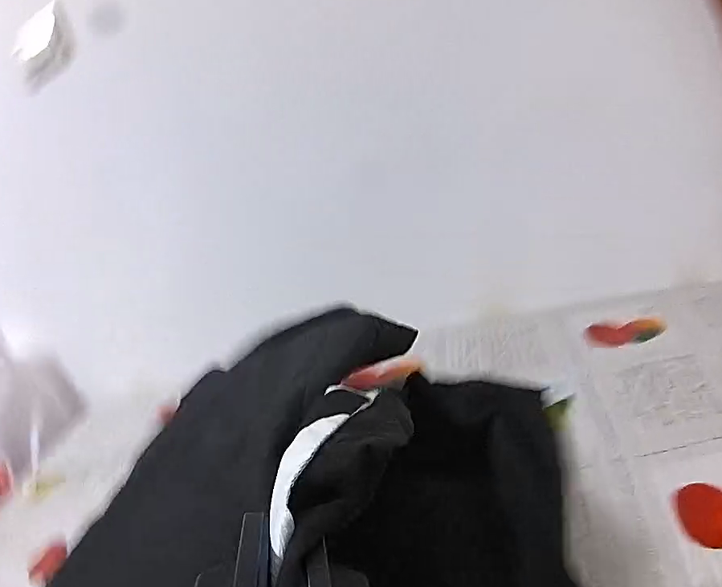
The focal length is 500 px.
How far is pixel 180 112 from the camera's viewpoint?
1.787 feet

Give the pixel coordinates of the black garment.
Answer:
[352, 464]

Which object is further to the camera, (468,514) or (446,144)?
(446,144)

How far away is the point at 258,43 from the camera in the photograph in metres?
0.502

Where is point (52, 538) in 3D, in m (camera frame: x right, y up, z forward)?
(-0.264, -0.204, 0.322)

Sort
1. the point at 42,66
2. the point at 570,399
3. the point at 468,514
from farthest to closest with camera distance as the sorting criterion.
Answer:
the point at 42,66 → the point at 570,399 → the point at 468,514

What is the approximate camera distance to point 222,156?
1.802 ft

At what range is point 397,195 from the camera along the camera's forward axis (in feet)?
1.731

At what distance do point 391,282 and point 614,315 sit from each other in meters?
0.250

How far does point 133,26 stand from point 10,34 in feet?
0.538

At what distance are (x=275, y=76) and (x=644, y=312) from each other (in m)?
0.458

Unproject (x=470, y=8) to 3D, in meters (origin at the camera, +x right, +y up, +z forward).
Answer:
(0.128, 0.309, 0.455)

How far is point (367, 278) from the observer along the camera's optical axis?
1.841 ft

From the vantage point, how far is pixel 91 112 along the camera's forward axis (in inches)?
20.19

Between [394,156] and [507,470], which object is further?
[394,156]

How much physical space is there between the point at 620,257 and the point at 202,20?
0.550 m

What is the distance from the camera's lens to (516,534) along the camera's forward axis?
19.9cm

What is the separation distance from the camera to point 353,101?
0.506 metres
